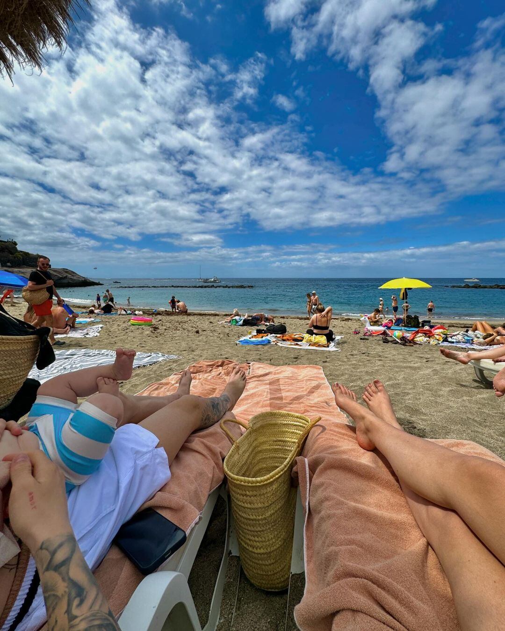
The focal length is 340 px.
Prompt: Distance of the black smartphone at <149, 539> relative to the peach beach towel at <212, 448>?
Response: about 307 mm

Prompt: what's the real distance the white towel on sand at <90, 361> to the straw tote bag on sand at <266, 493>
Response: about 1987 mm

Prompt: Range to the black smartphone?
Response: about 647 mm

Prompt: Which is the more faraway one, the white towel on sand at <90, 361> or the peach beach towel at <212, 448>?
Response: the white towel on sand

